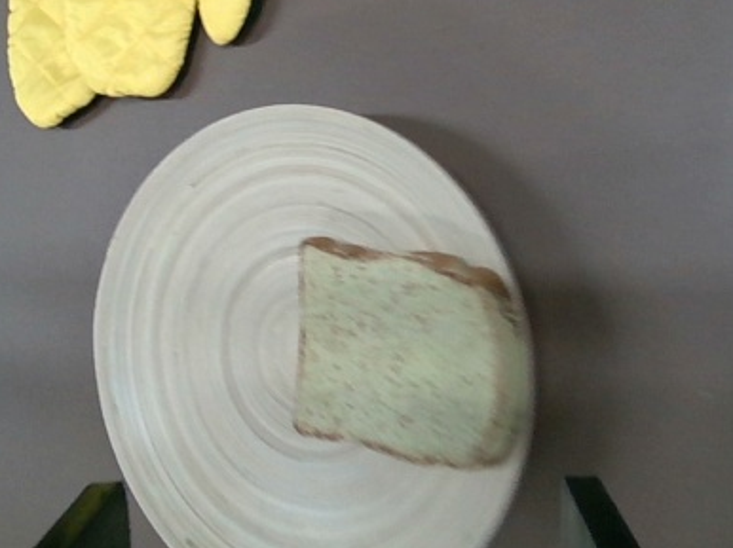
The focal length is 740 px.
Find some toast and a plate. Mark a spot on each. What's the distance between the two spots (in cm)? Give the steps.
Toast: pixel (405, 353), depth ≈ 38.4 cm
Plate: pixel (219, 374), depth ≈ 48.2 cm
Gap in the image plane ≈ 12.4 cm
Depth gap = 48.2 − 38.4 = 9.8 cm
Distance = √(gap in the image plane² + depth gap²) = √(12.4² + 9.8²) = 15.8 cm
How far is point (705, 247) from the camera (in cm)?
36.4
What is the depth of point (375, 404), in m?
0.40
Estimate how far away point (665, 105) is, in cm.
37.1
